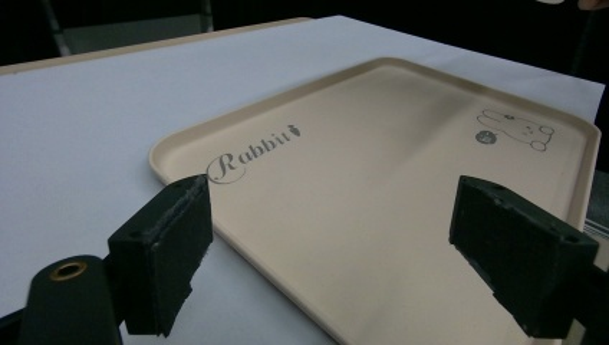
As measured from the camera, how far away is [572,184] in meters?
0.257

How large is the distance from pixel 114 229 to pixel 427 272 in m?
0.187

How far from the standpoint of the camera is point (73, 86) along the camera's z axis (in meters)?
0.330

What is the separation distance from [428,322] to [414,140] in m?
0.178

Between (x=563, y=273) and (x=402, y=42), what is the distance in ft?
1.918

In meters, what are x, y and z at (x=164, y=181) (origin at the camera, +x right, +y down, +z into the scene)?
(-0.095, 0.007, 0.213)

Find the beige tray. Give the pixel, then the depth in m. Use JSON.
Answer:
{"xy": [374, 178], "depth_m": 0.241}

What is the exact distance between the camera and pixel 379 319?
0.152 metres

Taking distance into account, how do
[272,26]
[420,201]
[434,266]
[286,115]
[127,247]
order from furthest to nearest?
[272,26], [286,115], [420,201], [434,266], [127,247]

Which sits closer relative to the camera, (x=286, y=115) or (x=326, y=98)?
(x=286, y=115)

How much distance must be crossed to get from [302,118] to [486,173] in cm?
17.0

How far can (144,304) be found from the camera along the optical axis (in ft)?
0.214

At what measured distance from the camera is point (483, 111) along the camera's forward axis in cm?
35.4

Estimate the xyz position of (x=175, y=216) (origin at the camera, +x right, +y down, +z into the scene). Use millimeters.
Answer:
(-30, 11, 74)

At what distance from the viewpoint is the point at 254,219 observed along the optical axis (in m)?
0.199

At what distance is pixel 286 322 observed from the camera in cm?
15.2

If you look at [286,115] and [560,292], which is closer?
[560,292]

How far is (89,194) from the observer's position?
208 mm
